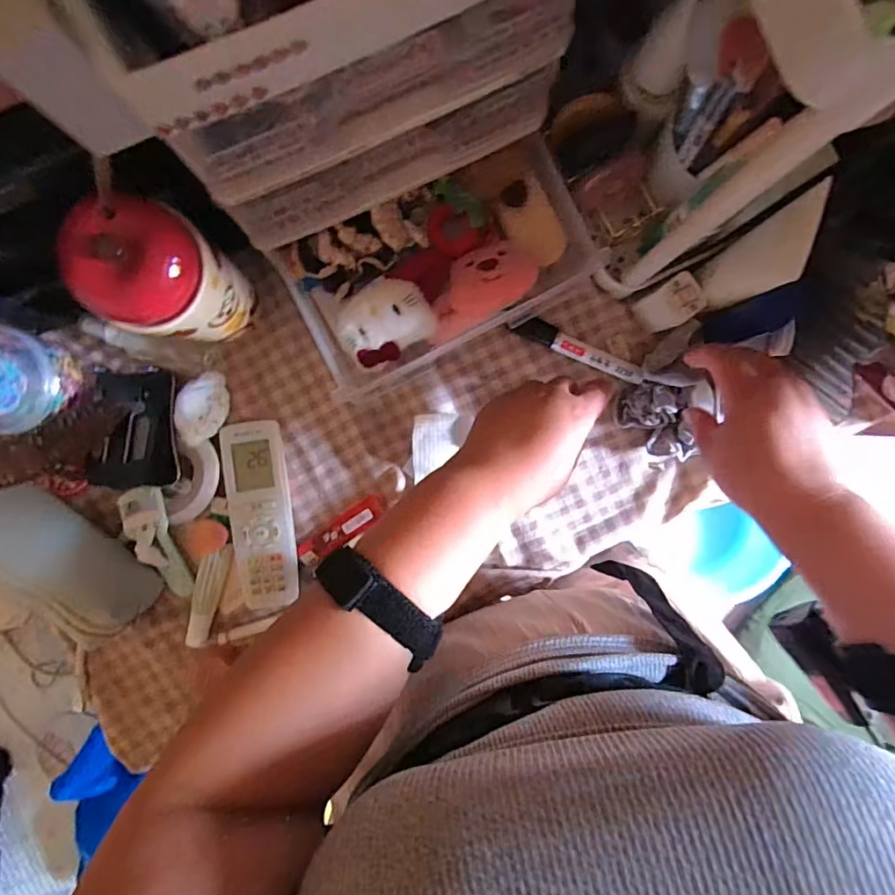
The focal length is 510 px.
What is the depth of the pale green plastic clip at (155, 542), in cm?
44.1
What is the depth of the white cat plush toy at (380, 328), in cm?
40.4
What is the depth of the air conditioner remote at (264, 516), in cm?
44.5
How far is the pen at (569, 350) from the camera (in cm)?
44.8
